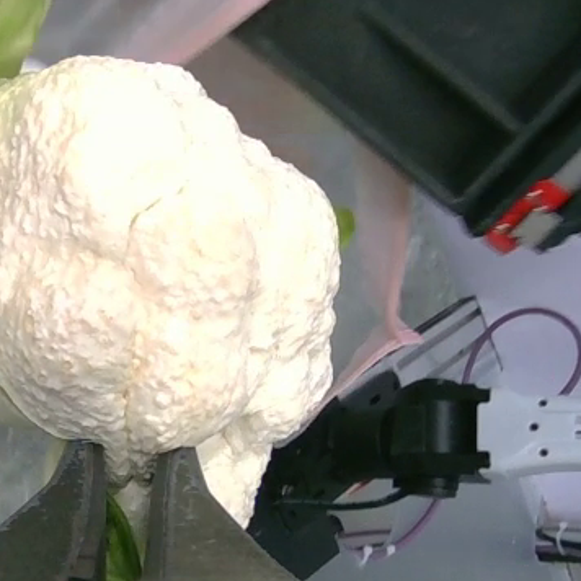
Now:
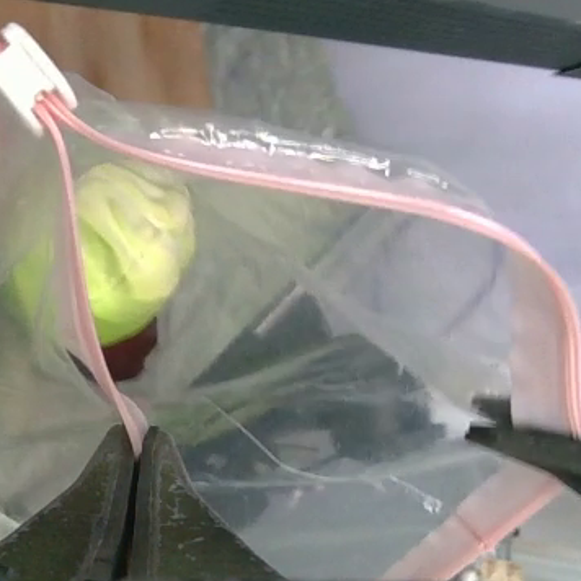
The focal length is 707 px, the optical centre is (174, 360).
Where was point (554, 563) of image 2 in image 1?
out of view
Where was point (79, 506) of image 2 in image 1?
on the gripper
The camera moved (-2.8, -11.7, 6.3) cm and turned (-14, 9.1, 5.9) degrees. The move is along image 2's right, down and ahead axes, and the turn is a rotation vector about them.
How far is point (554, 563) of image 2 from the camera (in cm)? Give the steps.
Same point in image 1: out of view, so can't triangulate
Depth by eye ≈ 80.4 cm
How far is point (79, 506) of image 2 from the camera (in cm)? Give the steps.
Same point in image 1: it moves with the camera, so can't triangulate
Depth by eye ≈ 9.7 cm
